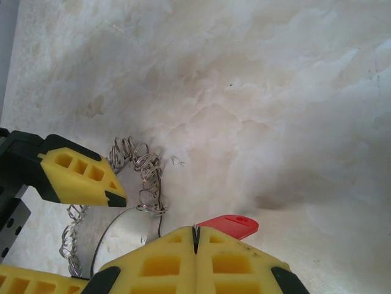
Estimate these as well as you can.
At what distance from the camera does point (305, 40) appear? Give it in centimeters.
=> Somewhere near 14 cm.
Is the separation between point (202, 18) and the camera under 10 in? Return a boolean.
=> True
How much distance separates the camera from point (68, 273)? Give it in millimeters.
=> Around 288 mm.
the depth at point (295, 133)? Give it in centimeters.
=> About 14 cm from the camera.
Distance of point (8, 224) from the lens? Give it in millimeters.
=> Point (8, 224) sits about 172 mm away.
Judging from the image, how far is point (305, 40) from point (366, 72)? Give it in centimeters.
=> Around 4 cm, point to point.
